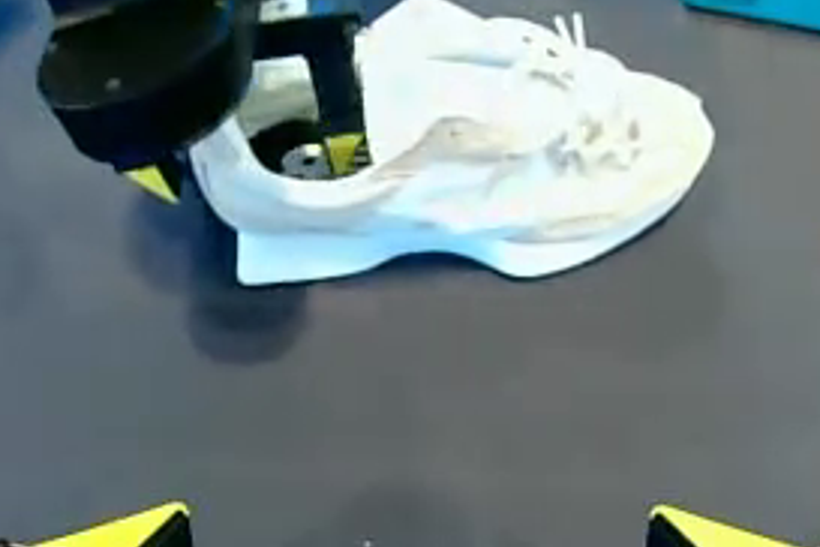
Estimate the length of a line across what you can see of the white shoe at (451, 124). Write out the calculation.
Physical size ≈ 12.1 cm
Edges: (449, 16), (454, 253)
Size in pixels = √((454 - 449)² + (253 - 16)²) = 237 px
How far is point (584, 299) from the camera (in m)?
0.347
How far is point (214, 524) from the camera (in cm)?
29.7
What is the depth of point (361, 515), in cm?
30.2
